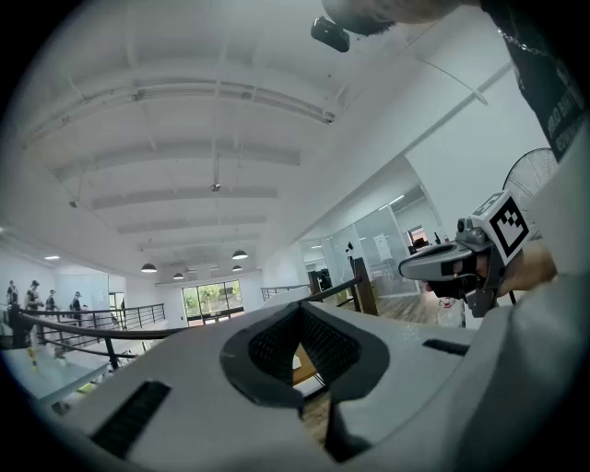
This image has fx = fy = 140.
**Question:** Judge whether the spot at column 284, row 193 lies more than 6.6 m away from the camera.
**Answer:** No

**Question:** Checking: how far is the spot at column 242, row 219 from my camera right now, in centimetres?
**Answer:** Looks like 522.4 cm.

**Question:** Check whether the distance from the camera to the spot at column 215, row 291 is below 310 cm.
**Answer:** No

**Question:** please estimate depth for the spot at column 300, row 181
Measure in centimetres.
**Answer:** It's about 316.5 cm away.

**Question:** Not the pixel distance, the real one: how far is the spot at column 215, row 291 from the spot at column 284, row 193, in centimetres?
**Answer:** Just about 616.9 cm.

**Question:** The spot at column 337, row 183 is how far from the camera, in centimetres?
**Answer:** Somewhere near 219.8 cm.

